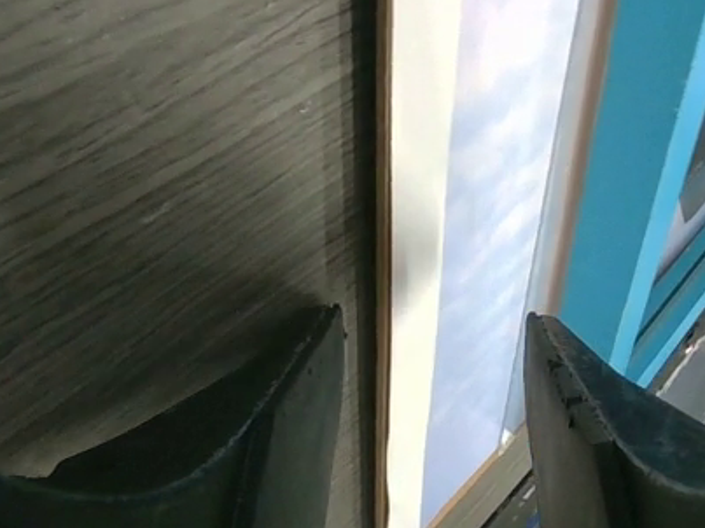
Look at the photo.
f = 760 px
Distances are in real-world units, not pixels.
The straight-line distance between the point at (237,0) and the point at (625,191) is 13.8 cm.
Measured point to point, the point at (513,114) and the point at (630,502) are 11.1 cm apart.
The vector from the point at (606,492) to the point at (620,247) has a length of 15.7 cm.
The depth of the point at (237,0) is 9.9 cm.
